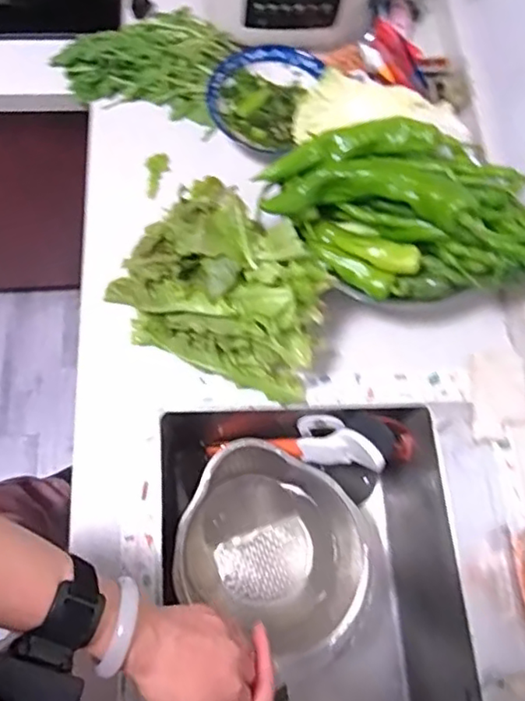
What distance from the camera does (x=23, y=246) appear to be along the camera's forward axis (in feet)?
4.161

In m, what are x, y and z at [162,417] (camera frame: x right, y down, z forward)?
(-0.114, 0.073, 0.680)

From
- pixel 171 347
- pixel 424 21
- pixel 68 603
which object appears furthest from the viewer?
pixel 424 21

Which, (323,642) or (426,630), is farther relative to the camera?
(426,630)

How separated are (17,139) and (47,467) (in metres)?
0.744

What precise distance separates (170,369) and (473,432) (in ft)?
1.124

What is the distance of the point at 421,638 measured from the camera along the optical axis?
32.23 inches

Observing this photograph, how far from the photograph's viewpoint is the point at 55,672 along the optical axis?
0.409 meters

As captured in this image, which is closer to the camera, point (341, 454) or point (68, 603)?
point (68, 603)

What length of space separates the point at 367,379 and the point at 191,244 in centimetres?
26.4

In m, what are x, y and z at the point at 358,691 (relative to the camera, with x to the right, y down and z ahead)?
(0.110, 0.403, 0.778)

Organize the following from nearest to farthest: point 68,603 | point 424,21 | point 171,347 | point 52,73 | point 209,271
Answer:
point 68,603 < point 209,271 < point 171,347 < point 52,73 < point 424,21

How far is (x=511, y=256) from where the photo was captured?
0.611 metres

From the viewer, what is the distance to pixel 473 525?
0.721 meters

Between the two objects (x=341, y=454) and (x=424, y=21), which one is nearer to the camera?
(x=341, y=454)

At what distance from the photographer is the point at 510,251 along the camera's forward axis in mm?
607

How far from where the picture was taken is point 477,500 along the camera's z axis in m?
0.728

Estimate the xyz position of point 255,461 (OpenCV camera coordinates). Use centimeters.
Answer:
(-1.3, 14.0, 80.2)

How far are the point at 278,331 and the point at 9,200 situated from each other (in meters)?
0.762

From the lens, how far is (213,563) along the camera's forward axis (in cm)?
78.8

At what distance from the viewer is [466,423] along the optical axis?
27.78 inches

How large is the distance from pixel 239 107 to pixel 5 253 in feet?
2.459

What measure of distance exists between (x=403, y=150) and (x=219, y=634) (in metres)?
0.509
